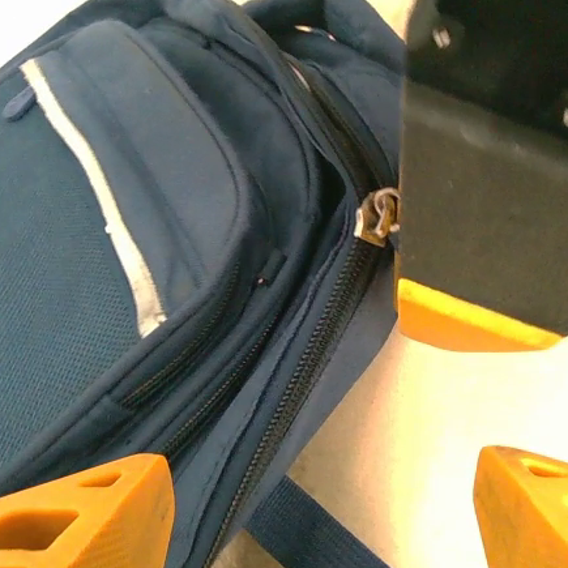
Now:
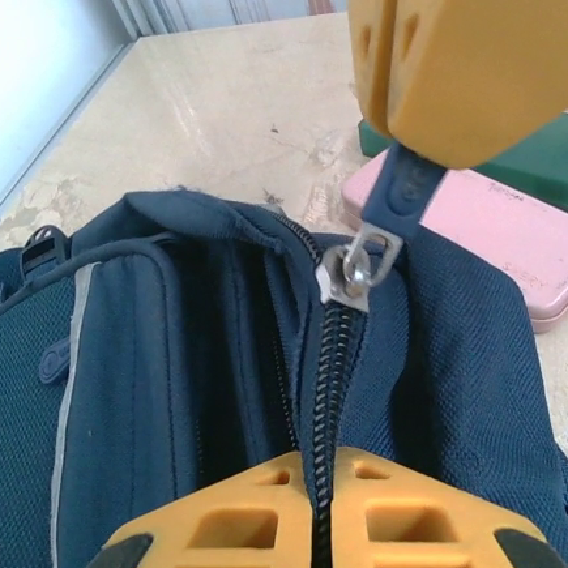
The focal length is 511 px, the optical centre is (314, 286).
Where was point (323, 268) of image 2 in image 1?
moved
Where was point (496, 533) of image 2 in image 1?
on the gripper
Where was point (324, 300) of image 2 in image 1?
moved
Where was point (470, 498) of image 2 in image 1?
on the gripper
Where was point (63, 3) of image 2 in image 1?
out of view
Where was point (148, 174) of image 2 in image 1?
hidden
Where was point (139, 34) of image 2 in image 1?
out of view
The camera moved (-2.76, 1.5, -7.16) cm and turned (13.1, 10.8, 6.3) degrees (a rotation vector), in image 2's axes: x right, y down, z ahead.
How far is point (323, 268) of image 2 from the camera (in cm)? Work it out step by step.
In image 1: it moved, so can't triangulate
Depth ~ 9.0 cm
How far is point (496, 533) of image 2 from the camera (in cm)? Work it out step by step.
In image 1: it moves with the camera, so can't triangulate
Depth ~ 6.2 cm
